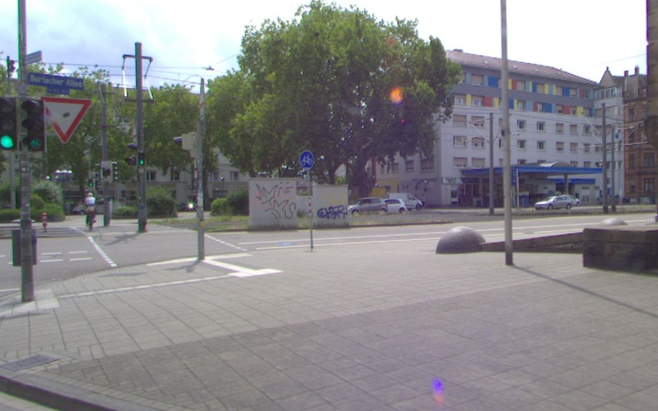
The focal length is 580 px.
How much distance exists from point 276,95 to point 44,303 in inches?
2155

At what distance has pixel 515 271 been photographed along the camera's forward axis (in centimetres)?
935

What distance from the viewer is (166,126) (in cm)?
7810

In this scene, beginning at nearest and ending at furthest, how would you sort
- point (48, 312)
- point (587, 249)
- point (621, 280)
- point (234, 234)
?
point (621, 280) < point (48, 312) < point (587, 249) < point (234, 234)

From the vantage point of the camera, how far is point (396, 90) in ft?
174

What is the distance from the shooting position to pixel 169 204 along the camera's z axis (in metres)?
51.1

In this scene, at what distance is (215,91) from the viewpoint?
77.9m

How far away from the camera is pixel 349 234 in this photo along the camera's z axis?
23.5m

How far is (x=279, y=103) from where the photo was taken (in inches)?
2265

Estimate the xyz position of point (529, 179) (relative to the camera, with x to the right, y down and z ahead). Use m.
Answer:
(26.51, -3.25, 73.70)

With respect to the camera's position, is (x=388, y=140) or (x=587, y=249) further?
(x=388, y=140)

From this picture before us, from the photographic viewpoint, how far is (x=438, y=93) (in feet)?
189

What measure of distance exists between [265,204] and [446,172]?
177 feet

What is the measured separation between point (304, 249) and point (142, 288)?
7129mm

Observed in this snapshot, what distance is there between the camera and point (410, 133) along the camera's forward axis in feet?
187

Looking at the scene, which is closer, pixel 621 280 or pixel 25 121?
pixel 621 280

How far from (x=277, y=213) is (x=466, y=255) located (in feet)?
48.4

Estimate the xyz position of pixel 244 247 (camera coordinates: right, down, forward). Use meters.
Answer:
(-2.60, 1.28, 19.06)

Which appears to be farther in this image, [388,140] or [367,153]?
[367,153]

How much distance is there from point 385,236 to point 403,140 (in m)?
33.9

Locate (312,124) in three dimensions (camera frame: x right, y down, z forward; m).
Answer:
(-1.36, -7.33, 55.53)

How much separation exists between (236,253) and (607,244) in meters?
11.0

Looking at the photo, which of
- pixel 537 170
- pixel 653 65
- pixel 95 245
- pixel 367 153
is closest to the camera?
pixel 653 65
